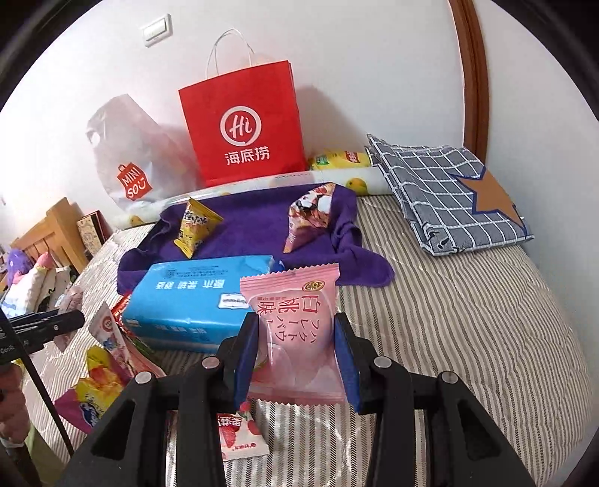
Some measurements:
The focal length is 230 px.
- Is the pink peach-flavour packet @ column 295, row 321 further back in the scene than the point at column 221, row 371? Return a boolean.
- true
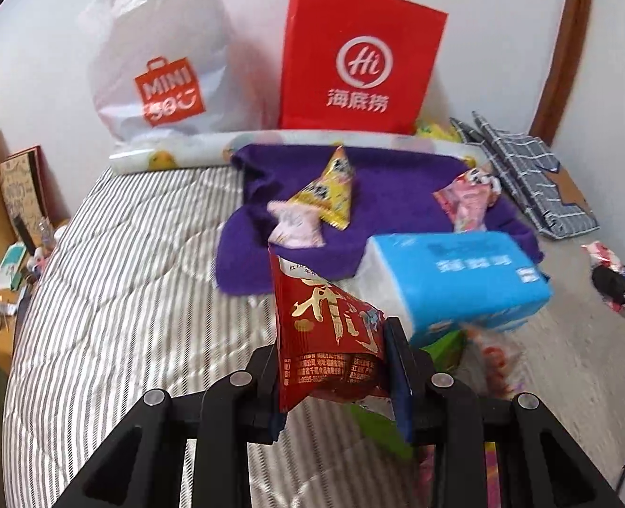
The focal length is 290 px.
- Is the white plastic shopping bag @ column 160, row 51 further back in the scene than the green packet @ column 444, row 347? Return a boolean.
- true
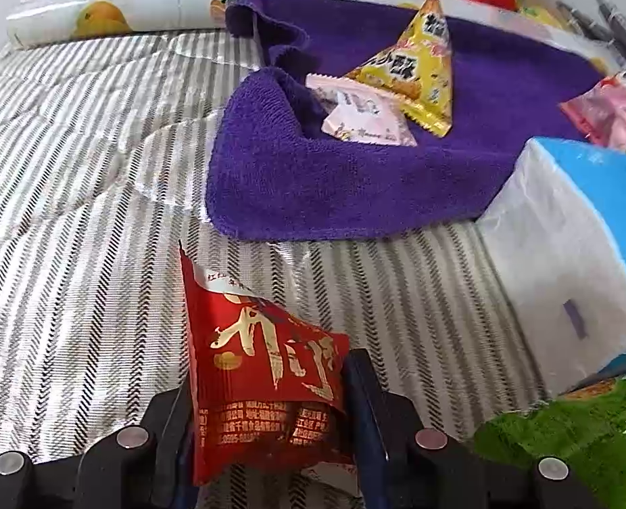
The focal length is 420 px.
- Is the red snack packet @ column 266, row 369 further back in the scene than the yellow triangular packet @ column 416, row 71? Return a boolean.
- false
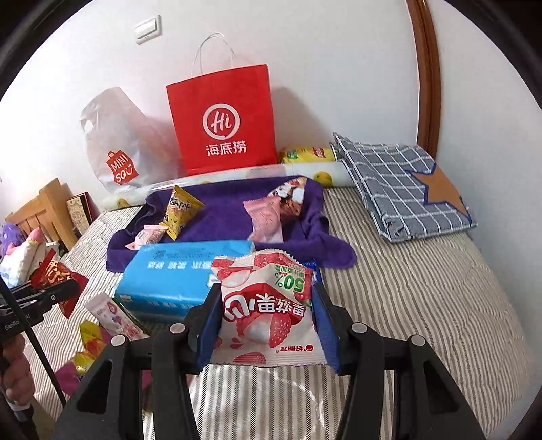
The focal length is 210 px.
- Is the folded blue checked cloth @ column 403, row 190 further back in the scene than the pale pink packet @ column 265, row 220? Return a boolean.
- true
